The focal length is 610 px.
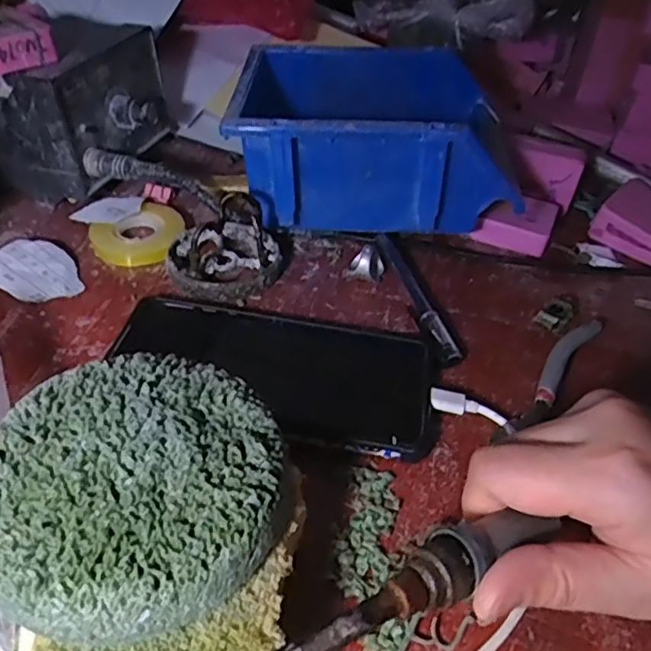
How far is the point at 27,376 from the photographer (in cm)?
30.6

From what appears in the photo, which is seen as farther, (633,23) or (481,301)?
(633,23)

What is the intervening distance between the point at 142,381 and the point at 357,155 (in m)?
0.193

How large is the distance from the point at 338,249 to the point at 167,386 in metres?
0.194

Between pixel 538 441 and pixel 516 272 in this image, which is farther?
pixel 516 272

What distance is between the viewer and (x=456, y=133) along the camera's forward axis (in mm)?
325

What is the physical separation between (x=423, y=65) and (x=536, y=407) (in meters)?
0.241

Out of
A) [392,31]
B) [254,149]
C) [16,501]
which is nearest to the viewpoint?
[16,501]

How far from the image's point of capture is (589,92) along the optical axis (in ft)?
1.715

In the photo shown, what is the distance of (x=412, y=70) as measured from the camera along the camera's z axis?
409 mm

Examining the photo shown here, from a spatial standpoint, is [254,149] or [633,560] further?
[254,149]

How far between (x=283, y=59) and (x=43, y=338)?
24.3 cm

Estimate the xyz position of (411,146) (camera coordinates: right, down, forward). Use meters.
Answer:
(0.048, -0.100, 0.341)

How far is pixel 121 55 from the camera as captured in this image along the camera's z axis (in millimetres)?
404

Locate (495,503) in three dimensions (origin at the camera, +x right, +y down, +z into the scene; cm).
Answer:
(5.9, 6.2, 21.1)

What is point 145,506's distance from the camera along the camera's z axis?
18.8 centimetres

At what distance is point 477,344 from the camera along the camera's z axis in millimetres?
345

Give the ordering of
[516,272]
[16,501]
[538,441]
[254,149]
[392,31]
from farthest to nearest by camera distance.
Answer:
[392,31] > [516,272] > [254,149] > [538,441] > [16,501]

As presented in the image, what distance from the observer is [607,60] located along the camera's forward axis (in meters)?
0.479

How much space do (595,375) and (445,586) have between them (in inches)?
7.72

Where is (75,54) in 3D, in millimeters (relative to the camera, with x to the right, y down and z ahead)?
(-157, -171, 382)

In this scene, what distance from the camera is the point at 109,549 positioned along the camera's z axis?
178 millimetres

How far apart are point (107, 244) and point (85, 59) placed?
4.53 inches
